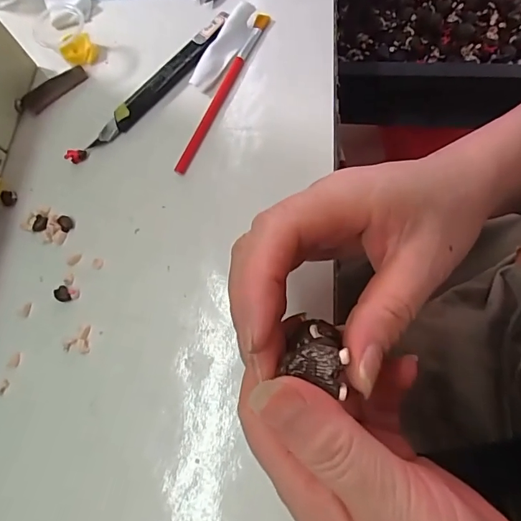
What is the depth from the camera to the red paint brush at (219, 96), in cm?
31.9
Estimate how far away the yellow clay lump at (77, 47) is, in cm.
34.7
